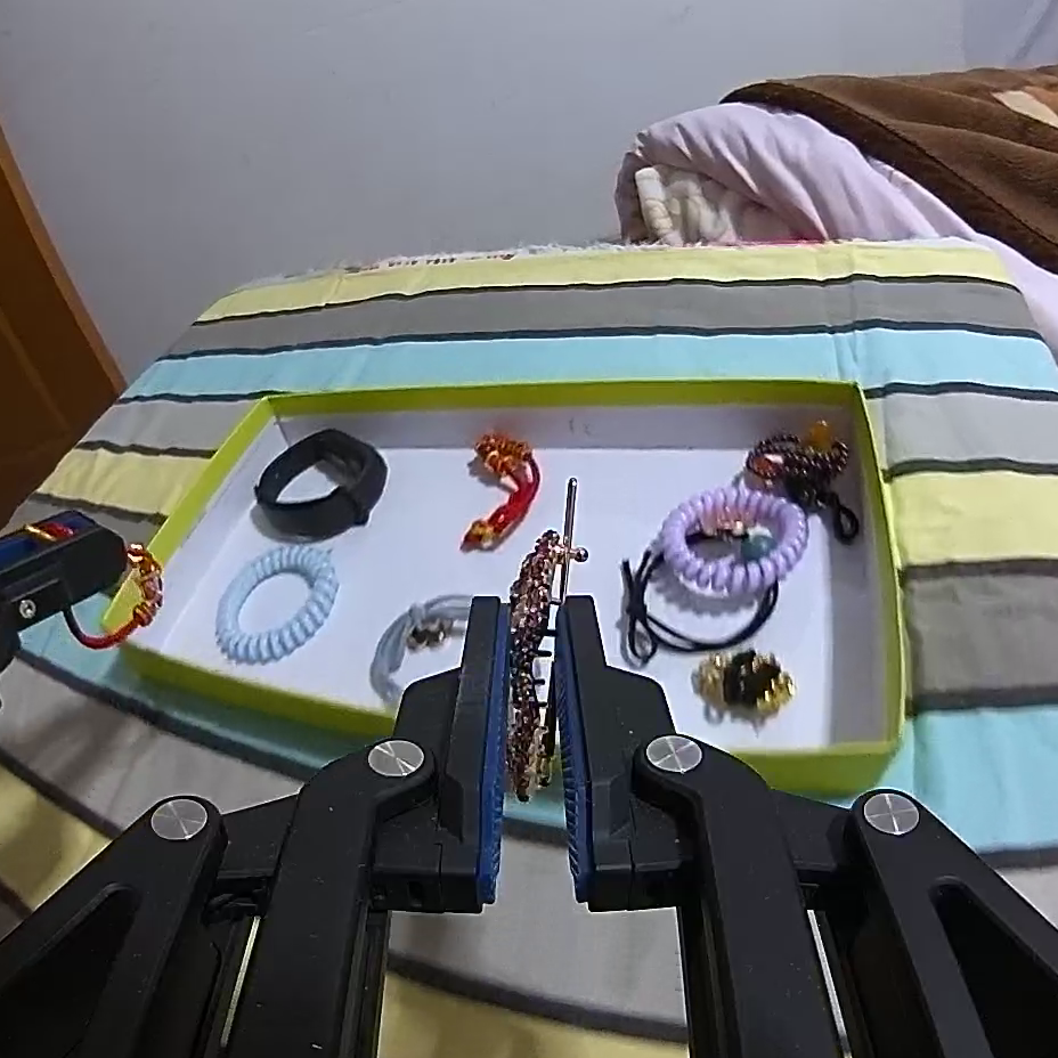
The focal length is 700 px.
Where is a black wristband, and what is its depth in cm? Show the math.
Position in the image: (316, 519)
Opposite edges: (270, 521), (378, 451)
Size in the image = sqrt((378 - 270)^2 + (521 - 451)^2) = 129 px
Real size ≈ 5.8 cm
Depth = focal length * real size / size in the image = 700 * 5.8 / 129 = 31.5 cm
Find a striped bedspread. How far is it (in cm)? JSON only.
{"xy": [531, 1023], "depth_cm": 13.8}
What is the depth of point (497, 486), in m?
0.297
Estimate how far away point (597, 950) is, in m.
0.152
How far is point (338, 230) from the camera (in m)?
1.315
